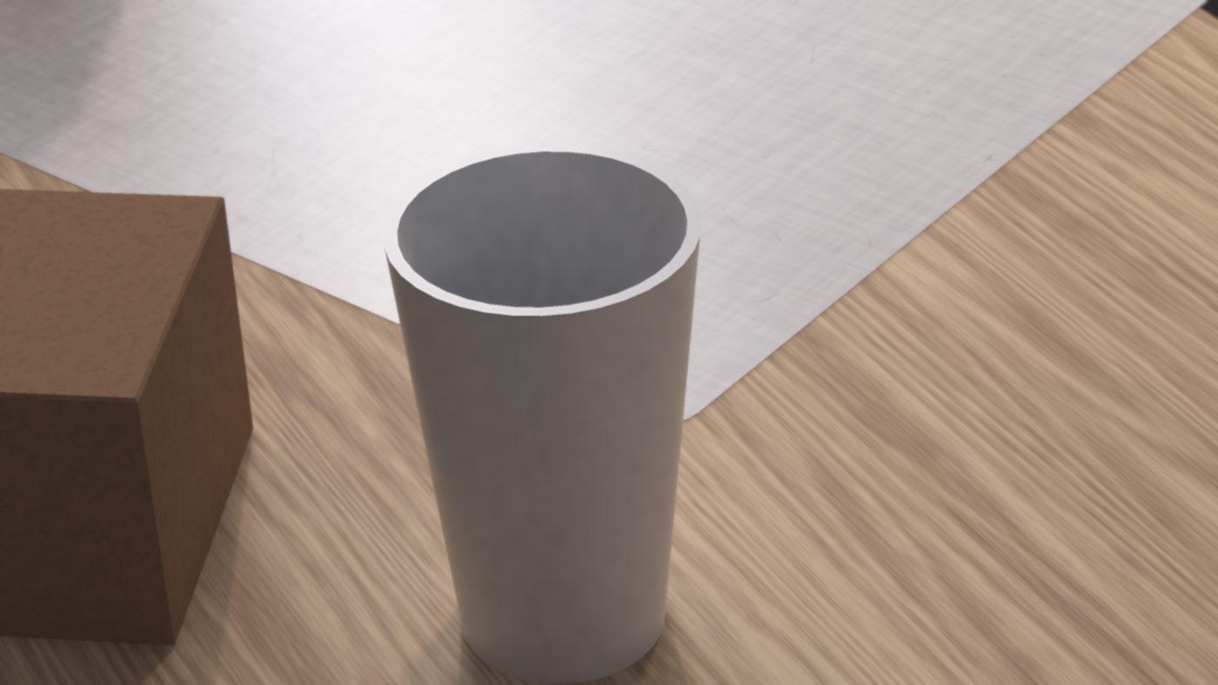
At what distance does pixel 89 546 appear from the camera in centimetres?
68.1

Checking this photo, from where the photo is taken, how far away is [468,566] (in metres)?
0.669

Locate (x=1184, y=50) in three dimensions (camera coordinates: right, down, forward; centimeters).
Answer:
(17.6, -8.9, 91.1)

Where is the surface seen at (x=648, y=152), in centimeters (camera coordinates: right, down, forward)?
(1.2, -5.6, 87.2)

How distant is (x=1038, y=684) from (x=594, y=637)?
0.101 meters

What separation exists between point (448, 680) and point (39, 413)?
111mm

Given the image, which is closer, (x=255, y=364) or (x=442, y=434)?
(x=442, y=434)

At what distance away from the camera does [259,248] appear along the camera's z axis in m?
0.836

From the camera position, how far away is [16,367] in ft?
2.188

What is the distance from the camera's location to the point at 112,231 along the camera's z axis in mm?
712

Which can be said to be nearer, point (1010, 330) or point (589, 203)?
point (589, 203)

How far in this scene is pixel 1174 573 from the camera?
0.706 m

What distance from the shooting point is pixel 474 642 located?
27.06 inches

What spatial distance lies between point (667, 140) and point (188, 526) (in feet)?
0.765

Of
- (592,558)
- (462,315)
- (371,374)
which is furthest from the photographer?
(371,374)

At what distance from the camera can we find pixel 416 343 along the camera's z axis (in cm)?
63.4

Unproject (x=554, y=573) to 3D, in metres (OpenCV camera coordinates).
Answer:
(-0.012, 0.051, 0.658)

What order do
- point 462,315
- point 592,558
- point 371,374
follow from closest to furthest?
point 462,315 < point 592,558 < point 371,374

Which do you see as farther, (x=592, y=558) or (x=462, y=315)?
(x=592, y=558)

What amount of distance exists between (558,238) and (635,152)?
0.660ft

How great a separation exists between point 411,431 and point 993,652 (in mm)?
167

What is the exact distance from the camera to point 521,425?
0.630 metres

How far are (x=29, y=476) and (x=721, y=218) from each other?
0.244m
